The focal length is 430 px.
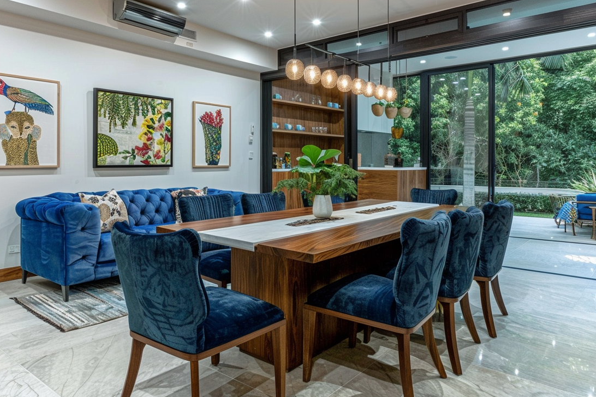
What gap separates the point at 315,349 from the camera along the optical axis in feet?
8.05

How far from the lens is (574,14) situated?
3.96 meters

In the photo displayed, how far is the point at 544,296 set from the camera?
3692 mm

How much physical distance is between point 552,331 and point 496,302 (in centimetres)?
40

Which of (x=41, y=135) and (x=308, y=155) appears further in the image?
(x=41, y=135)

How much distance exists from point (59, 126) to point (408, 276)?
3915 mm

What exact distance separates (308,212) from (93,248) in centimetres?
191

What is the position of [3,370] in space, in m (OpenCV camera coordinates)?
(-1.59, 0.93, 2.24)

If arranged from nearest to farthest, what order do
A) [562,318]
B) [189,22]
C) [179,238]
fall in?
1. [179,238]
2. [562,318]
3. [189,22]

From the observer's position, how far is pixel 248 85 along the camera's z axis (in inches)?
251

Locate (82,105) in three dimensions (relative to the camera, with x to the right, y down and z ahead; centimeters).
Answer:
(-228, -98, 446)

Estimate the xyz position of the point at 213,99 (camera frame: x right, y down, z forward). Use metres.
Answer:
(-1.17, -1.37, 5.88)

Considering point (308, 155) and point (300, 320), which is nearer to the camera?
point (300, 320)

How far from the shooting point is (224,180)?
605 centimetres

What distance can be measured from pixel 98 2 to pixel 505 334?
4598 millimetres

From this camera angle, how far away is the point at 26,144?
13.2ft

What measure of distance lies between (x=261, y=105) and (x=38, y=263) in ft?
12.8

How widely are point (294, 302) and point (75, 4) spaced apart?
3.65 metres

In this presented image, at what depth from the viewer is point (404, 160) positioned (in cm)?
768

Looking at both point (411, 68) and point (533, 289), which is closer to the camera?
point (533, 289)

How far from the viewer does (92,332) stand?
281cm

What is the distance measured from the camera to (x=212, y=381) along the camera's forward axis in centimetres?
213

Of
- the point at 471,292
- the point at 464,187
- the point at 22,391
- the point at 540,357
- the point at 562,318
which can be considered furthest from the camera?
the point at 464,187
